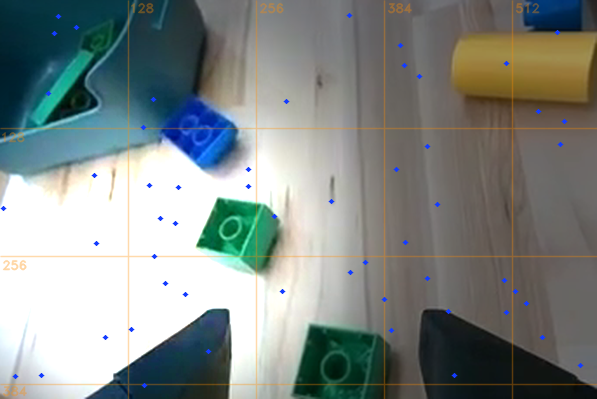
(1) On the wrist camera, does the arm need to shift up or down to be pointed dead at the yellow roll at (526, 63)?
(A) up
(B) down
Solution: (A)
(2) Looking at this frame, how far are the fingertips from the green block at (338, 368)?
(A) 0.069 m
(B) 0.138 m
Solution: (B)
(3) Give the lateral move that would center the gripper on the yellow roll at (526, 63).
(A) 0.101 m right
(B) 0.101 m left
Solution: (A)
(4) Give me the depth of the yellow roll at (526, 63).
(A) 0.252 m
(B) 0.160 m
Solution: (A)
